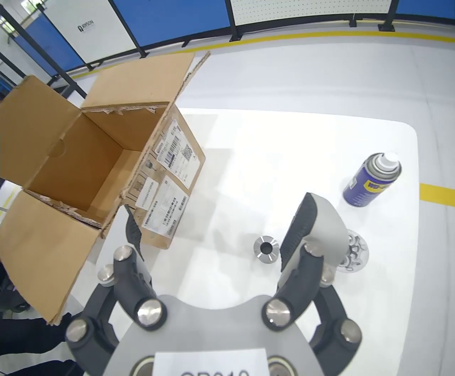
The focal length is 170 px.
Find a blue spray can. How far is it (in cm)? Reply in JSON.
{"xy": [373, 179], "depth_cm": 21.3}
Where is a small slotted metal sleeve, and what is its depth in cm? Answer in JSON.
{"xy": [266, 249], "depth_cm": 28.4}
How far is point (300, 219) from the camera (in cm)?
9.3
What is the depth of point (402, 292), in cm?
21.6
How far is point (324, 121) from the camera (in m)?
0.37
